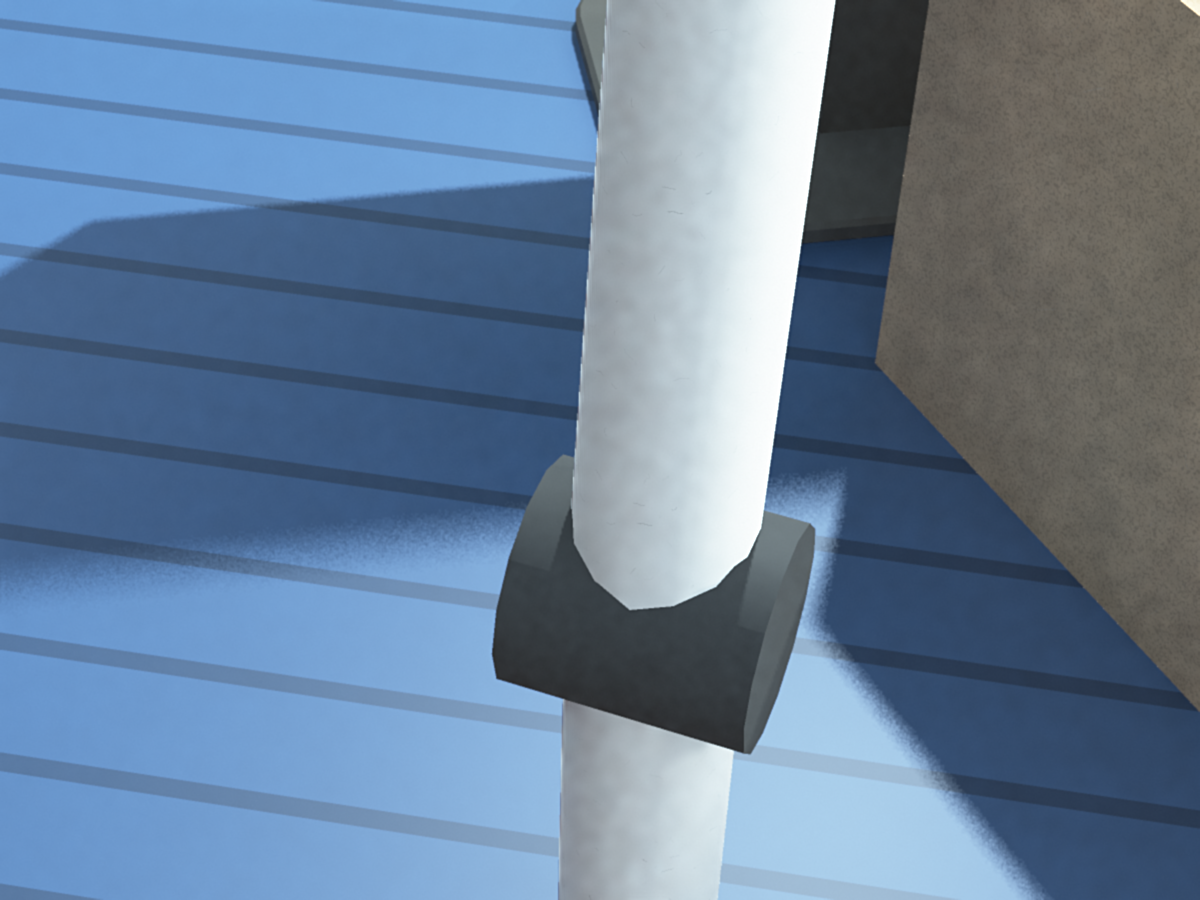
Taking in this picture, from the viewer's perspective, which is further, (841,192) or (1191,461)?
(841,192)

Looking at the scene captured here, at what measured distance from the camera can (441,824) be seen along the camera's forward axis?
0.707m

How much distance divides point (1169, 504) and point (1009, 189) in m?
0.109

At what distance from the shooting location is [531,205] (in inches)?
35.79

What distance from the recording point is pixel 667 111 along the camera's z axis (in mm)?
417

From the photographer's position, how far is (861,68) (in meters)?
0.909

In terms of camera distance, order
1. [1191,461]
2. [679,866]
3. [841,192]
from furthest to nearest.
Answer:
[841,192]
[1191,461]
[679,866]

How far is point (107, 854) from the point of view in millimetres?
697

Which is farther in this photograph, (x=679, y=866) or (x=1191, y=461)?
(x=1191, y=461)

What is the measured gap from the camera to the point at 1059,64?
69.1 centimetres

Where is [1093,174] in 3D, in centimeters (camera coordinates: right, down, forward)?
(14.5, -8.1, 69.5)

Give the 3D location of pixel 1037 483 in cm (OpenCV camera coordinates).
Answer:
(14.5, 1.1, 78.3)

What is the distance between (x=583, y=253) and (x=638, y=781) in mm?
388

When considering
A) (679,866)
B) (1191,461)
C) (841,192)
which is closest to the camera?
(679,866)

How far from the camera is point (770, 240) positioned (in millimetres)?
437

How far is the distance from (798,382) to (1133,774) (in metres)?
0.195

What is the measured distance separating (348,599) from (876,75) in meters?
0.306

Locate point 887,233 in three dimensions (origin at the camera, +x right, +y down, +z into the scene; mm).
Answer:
(109, -82, 898)

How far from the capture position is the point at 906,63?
0.911 metres

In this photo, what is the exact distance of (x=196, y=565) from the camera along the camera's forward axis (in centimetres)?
77.6

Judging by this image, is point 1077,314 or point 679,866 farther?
point 1077,314

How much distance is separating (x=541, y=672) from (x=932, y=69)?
321mm

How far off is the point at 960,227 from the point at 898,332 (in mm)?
68
